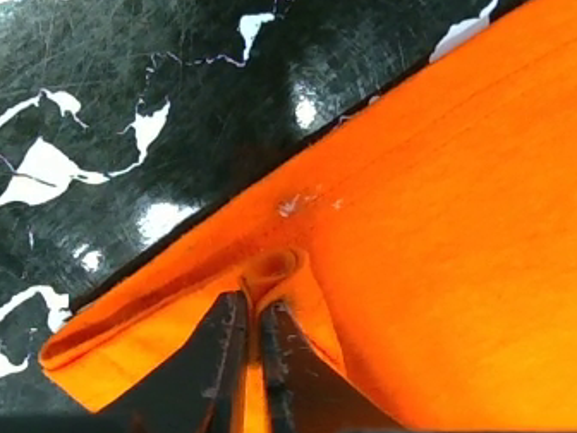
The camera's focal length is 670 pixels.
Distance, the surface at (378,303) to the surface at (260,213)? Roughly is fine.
4 centimetres
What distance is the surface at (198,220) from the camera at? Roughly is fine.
17 centimetres
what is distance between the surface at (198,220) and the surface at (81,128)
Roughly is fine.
4 centimetres
